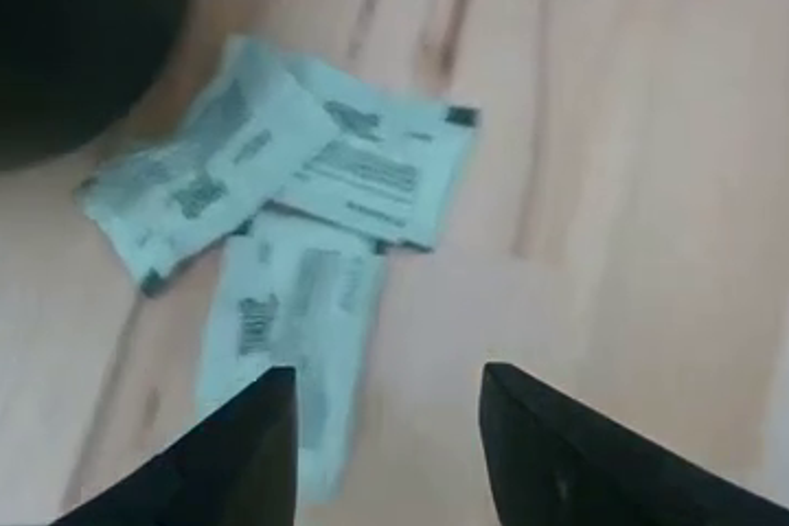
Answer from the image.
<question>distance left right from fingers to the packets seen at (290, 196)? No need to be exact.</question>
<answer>2 cm to the left.</answer>
